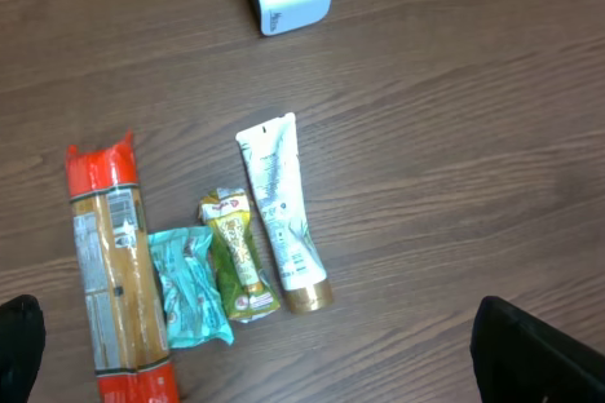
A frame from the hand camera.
> Seen from the camera, does reaching the long orange-red package at (133, 366) from its left put the hand between the green packet at (247, 295) and the long orange-red package at (133, 366)?
1: yes
2: no
2: no
> Which direction, as seen by the camera, would carry the long orange-red package at (133, 366) away from the green packet at (247, 295) rather than toward it: left or right?
1: left
2: right
1: left
> Compared with the right side of the image, does the left side show more or less of the teal packet at (179, 247)?
1: less
2: more
2: more
> To turn away from the teal packet at (179, 247), should the wrist camera pan left or right?
1: left
2: right
2: right
